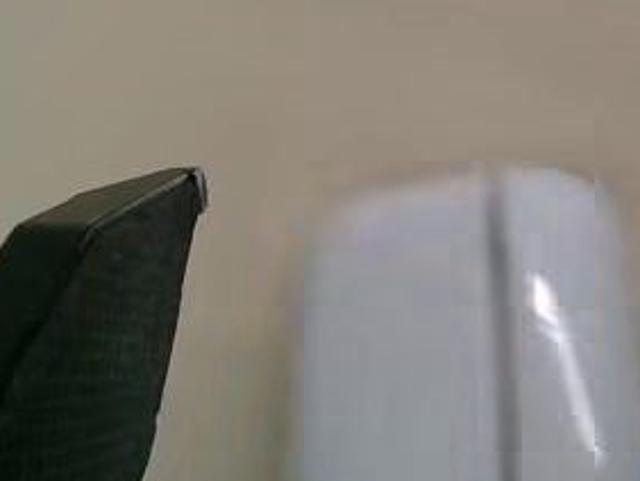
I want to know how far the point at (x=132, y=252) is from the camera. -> 0.084m
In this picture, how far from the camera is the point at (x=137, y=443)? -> 0.087m
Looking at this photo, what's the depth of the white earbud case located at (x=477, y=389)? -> 0.099m
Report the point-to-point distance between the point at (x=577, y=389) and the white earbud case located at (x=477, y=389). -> 0.011m
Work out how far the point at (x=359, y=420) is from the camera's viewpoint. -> 0.101m
